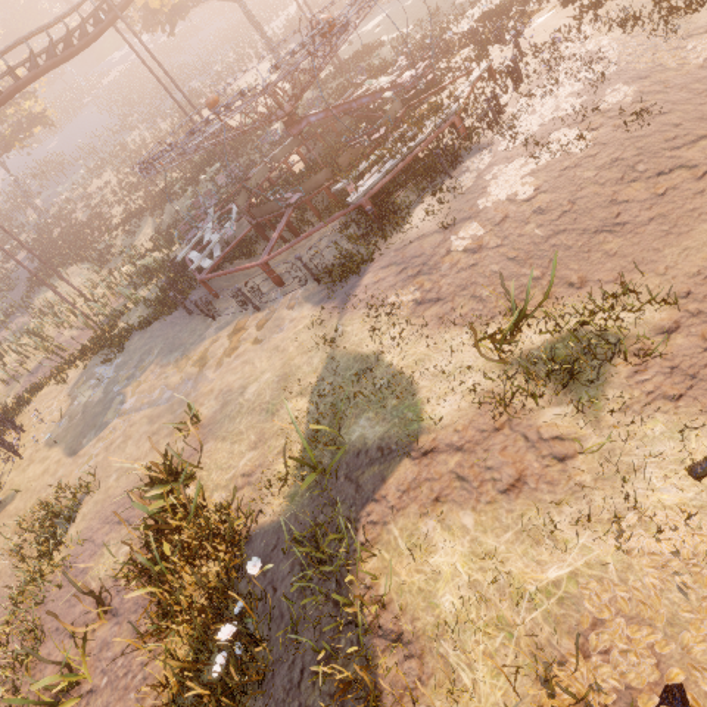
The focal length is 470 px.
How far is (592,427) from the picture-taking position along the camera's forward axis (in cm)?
536

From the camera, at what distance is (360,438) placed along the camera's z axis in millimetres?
6989

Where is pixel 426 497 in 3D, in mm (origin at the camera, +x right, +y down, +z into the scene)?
(859, 1662, 5751)

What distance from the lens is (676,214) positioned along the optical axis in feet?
21.6

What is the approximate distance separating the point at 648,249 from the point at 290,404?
609 centimetres

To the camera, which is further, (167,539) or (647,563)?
(167,539)

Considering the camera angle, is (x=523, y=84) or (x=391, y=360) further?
(x=523, y=84)

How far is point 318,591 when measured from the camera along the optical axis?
5.57 meters

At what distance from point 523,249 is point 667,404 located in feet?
11.4

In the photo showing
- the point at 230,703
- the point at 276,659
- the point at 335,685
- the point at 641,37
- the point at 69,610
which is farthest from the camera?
the point at 641,37

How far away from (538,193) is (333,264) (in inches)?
185

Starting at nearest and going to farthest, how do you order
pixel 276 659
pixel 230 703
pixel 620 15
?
pixel 230 703 < pixel 276 659 < pixel 620 15

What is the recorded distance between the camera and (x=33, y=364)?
2193cm

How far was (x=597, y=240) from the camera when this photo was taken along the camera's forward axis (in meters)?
7.14

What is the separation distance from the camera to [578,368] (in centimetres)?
596

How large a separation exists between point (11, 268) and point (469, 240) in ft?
133

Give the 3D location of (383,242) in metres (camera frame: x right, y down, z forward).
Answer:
(0.68, -2.54, 10.42)

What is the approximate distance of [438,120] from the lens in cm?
1132

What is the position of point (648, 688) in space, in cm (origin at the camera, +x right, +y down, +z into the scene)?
(215, 241, 368)

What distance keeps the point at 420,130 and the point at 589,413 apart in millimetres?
8573

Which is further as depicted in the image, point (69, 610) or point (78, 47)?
point (78, 47)

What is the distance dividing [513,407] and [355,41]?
108 feet

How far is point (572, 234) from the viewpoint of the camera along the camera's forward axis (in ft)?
24.3
